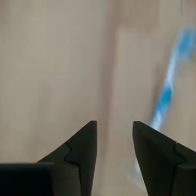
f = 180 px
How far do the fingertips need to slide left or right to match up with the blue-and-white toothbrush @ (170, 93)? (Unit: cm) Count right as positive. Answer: +6.6
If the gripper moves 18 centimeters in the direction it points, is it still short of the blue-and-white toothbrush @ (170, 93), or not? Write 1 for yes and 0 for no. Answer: 0
